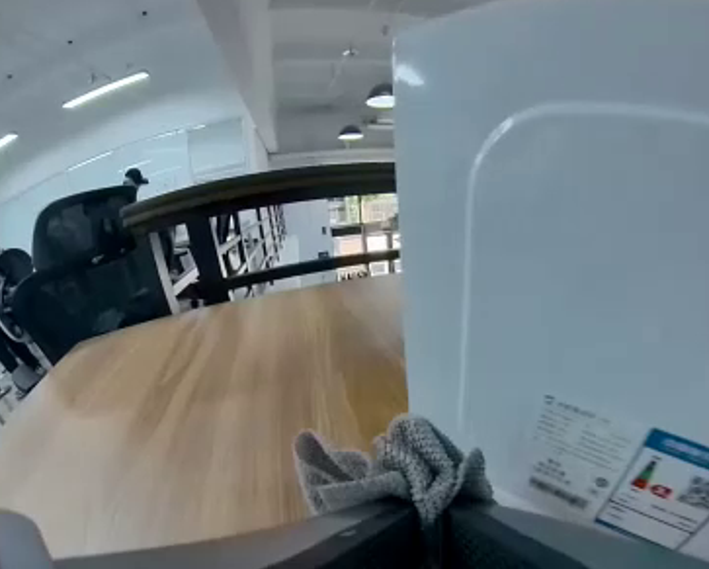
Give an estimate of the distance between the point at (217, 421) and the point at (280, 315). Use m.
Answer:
Approx. 0.276 metres
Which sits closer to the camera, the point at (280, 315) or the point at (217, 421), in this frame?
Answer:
The point at (217, 421)
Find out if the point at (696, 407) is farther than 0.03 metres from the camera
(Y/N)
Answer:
Y
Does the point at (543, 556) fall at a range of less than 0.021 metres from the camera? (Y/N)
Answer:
N
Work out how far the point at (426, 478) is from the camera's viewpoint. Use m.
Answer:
Approx. 0.085 metres
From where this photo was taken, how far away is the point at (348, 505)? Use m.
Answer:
Approx. 0.086 metres
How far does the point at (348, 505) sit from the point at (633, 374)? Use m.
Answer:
Approx. 0.110 metres
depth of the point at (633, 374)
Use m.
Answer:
Approx. 0.066 metres
